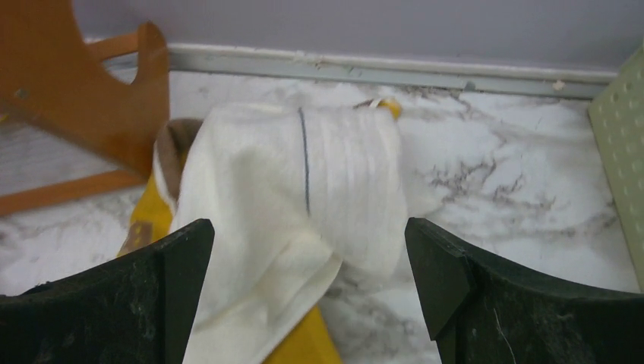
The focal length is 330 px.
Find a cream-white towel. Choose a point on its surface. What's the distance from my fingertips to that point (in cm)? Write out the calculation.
Where the fingertips would meet: pixel (309, 225), depth ≈ 14.9 cm
Cream-white towel: pixel (294, 183), depth ≈ 21.8 cm
Ahead = object depth − fingertip depth = 21.8 − 14.9 = 6.9 cm
Right of the fingertips ≈ -1.3 cm
Down from the fingertips ≈ -1.9 cm
Distance = √(ahead² + right² + down²) = √(6.9² + (-1.3)² + (-1.9)²) = 7.3 cm
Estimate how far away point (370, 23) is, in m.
0.31
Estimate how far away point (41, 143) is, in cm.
37.1
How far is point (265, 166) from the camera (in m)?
0.22
